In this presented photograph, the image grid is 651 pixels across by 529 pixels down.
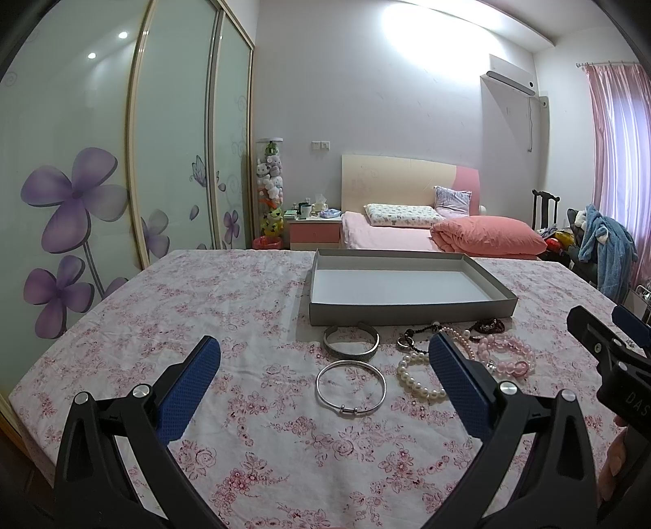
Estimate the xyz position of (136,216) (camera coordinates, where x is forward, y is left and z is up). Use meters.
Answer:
(0.763, 0.729, 0.185)

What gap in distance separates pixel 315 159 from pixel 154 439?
2.46m

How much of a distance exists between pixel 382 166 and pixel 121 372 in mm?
2423

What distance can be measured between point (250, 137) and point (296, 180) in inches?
25.42

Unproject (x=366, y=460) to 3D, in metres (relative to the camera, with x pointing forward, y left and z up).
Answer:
(0.152, -0.033, -0.155)

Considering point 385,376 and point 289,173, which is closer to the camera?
point 385,376

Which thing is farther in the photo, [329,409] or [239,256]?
[239,256]

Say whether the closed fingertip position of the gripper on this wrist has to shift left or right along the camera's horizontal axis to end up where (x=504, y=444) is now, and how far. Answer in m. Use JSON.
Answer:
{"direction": "right", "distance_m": 0.046}

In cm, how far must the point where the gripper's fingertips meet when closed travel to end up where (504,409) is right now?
9.7

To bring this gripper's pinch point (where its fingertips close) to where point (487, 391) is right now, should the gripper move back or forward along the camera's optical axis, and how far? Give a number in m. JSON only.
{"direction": "back", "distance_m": 0.070}

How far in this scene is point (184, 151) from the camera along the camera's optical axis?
1.15 meters

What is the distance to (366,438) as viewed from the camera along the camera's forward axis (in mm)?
172

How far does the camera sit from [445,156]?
7.281 ft

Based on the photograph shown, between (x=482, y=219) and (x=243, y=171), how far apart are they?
6.548 feet

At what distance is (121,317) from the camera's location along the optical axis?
0.986ft

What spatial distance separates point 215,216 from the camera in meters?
1.59

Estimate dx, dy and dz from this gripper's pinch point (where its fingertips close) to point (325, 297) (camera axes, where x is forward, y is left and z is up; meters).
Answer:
(0.262, -0.001, -0.017)

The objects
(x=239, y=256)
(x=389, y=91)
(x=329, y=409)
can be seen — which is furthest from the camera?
(x=389, y=91)

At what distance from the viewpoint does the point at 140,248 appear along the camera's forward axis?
0.80 metres

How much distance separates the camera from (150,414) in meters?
0.05

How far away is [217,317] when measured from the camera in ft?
1.09

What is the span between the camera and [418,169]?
7.303 ft

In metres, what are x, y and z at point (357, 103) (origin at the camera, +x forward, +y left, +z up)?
(2.058, -0.317, 1.560)

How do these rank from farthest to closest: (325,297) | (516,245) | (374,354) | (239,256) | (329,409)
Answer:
(516,245) → (239,256) → (325,297) → (374,354) → (329,409)

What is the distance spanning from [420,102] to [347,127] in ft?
2.72

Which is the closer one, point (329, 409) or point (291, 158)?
point (329, 409)

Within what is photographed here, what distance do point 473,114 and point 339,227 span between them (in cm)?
200.3
